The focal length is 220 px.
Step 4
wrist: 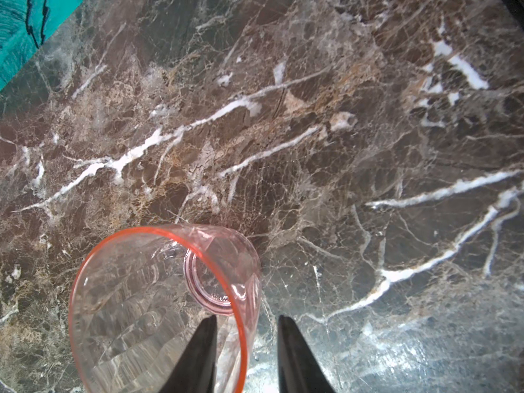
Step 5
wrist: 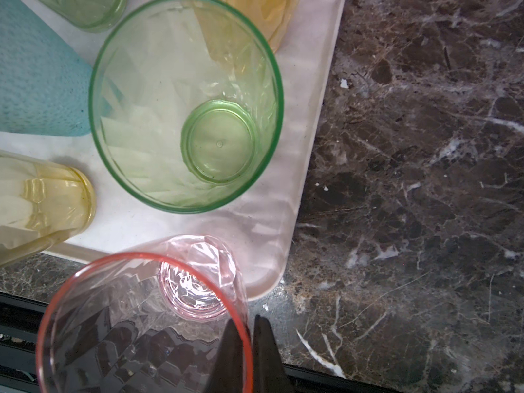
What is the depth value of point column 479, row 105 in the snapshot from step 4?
Looks like 5.7 inches.

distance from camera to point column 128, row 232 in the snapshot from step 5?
About 7.2 inches from the camera.

